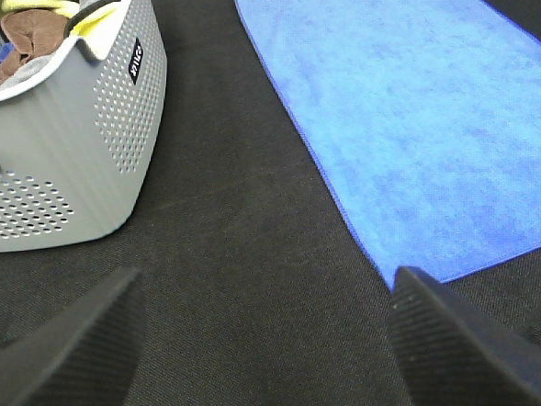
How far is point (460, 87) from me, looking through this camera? Looks like 21.0 inches.
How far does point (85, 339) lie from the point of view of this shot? I'd estimate 3.4 inches.
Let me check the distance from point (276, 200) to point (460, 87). My estimate is 10.5 inches.
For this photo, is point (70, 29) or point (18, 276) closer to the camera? Point (18, 276) is closer.
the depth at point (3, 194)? Point (3, 194) sits about 14.8 inches away.
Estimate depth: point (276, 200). The depth is 18.1 inches.
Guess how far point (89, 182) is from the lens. I'd say 15.3 inches.
